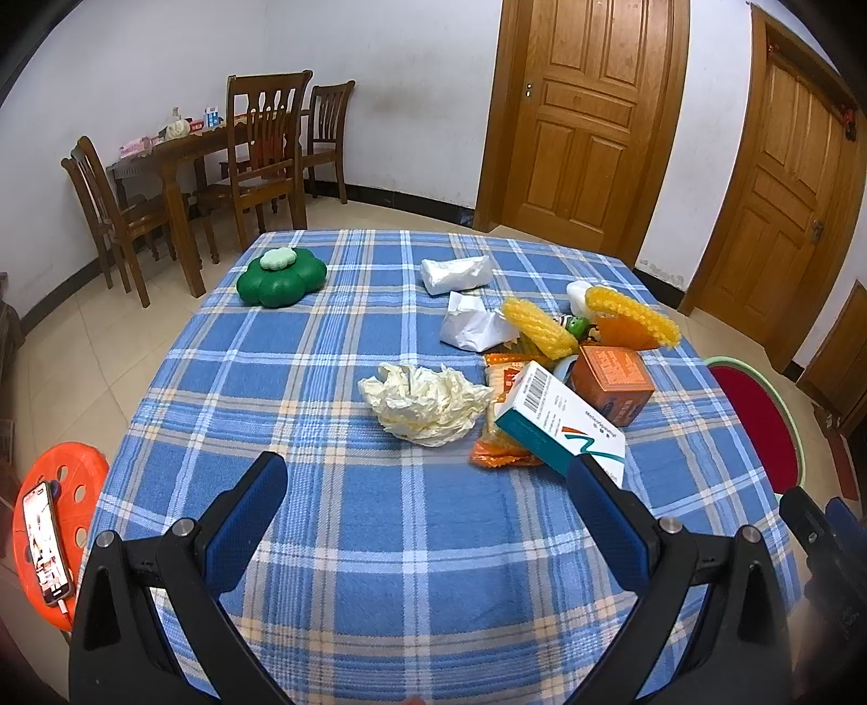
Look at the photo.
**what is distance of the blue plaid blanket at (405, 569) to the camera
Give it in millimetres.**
149mm

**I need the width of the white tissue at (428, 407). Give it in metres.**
0.046m

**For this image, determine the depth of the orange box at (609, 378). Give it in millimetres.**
200mm

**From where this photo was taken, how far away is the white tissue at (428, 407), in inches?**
7.4in

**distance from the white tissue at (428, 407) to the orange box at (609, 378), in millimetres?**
123mm

